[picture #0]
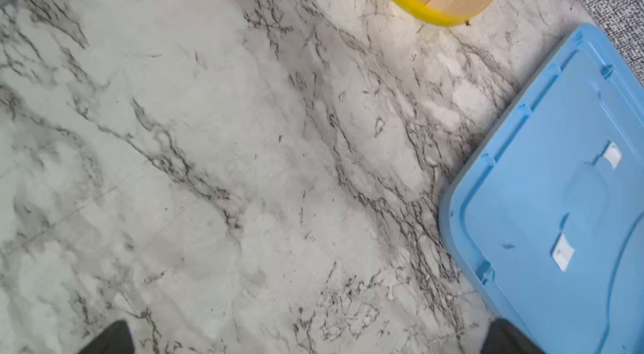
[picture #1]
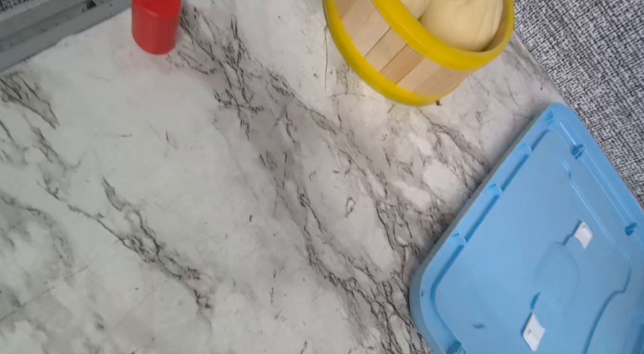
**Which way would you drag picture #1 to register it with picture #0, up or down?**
Up.

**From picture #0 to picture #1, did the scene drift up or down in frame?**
Down.

